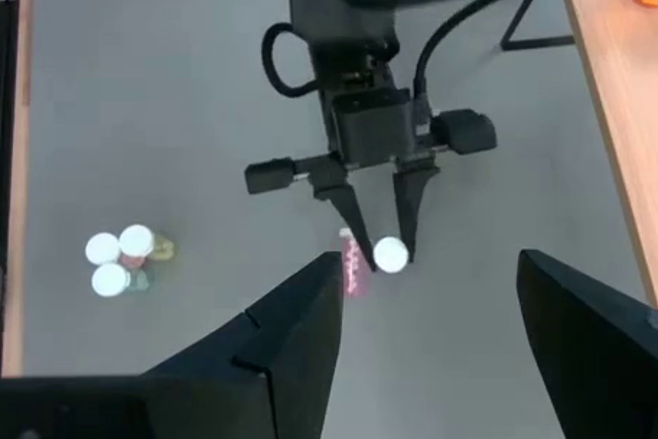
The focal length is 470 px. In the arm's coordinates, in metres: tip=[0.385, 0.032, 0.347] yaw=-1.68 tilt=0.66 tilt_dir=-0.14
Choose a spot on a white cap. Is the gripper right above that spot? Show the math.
White cap: at (113, 277)
Spot straight below the gripper: (398, 326)
Offset right in the image ~ -0.236 m
Offset up in the image ~ 0.034 m
Image right, in the arm's axes = (cos(yaw), sin(yaw)) = (cos(-1.68), sin(-1.68)) = (-0.109, -0.994)
Image up, in the arm's axes = (-sin(yaw), cos(yaw)) = (0.994, -0.109)
Move = offset right * image right + offset up * image up = -0.236 * (-0.109, -0.994) + 0.034 * (0.994, -0.109) = (0.060, 0.231) m
New position = tip + move = (0.385, 0.032) + (0.060, 0.231) = (0.445, 0.263) m
Length of the move = sqrt(0.060**2 + 0.231**2) = 0.239 m
Lined up (within 0.02 m)? 0.239 >= 0.02, so no
